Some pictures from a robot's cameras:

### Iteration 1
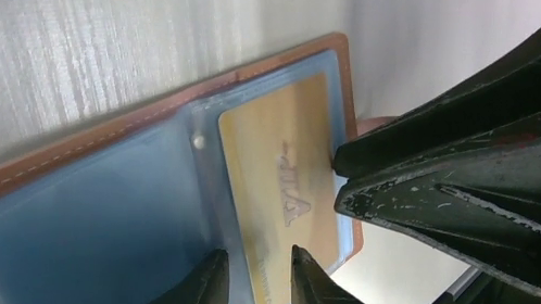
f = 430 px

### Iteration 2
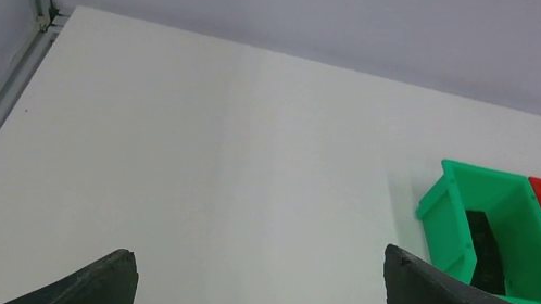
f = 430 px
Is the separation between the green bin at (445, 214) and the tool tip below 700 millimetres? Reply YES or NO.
YES.
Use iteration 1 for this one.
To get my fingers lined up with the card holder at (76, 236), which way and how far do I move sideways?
47 millimetres left.
